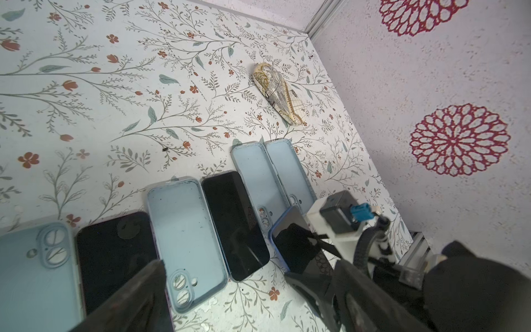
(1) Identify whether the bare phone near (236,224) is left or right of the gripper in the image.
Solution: left
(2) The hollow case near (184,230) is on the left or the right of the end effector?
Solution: left
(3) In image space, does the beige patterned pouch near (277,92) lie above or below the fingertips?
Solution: above
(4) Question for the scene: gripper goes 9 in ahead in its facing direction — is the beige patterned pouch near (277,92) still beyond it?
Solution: yes
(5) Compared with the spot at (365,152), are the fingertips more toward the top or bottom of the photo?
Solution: bottom
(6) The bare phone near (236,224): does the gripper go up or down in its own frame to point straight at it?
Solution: down
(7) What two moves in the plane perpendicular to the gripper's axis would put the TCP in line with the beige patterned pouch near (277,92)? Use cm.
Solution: right 5.4 cm / up 3.6 cm
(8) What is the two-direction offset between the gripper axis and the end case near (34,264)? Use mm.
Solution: left 209 mm / down 73 mm
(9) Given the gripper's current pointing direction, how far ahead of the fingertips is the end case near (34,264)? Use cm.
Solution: roughly 5.6 cm
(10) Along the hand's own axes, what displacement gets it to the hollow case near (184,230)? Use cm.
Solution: left 9.2 cm / down 9.9 cm / forward 12.4 cm
